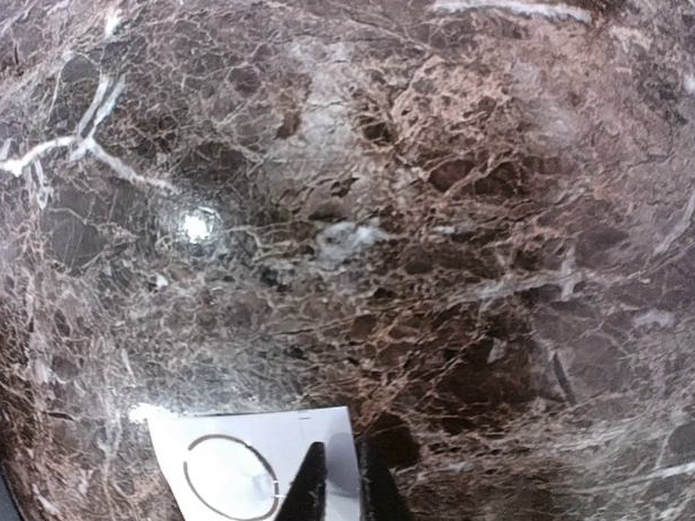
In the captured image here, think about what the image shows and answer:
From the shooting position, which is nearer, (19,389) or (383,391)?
(383,391)

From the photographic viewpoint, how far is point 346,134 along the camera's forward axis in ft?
0.306

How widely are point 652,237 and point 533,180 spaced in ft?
0.128

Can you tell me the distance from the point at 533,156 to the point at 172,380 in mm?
118

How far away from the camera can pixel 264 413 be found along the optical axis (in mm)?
99

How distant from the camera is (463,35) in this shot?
0.087 m

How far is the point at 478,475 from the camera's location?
0.091m

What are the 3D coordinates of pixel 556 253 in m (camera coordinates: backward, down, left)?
(-0.086, -0.002, -0.052)

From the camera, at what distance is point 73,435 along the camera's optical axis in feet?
0.372

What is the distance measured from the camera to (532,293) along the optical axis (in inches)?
3.44

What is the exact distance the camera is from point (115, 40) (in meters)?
0.105

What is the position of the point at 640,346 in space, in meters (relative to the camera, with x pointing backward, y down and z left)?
(-0.082, 0.023, -0.080)

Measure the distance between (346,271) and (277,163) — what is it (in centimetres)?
3.3

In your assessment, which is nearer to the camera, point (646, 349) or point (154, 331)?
point (646, 349)

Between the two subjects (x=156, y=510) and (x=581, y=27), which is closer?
(x=581, y=27)

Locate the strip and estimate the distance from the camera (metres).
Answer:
(234, 468), 0.102 metres

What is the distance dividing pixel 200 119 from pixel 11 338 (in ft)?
0.413

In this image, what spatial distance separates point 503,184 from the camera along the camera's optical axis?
0.288 feet
